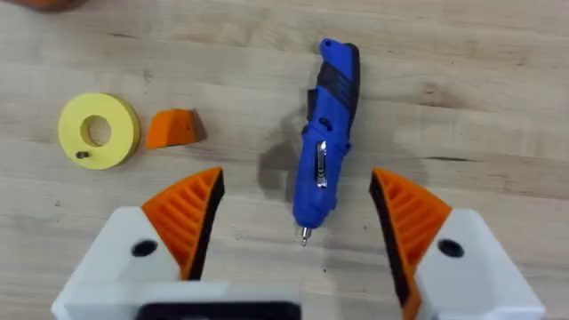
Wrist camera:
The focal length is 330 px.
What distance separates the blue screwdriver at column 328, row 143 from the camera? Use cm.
Approx. 34.7 cm
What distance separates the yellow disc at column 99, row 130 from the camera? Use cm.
Approx. 39.2 cm
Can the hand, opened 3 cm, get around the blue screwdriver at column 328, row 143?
No
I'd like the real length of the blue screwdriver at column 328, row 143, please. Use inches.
Approx. 8.7 in
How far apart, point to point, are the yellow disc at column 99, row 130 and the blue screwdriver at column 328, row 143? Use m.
Approx. 0.275 m
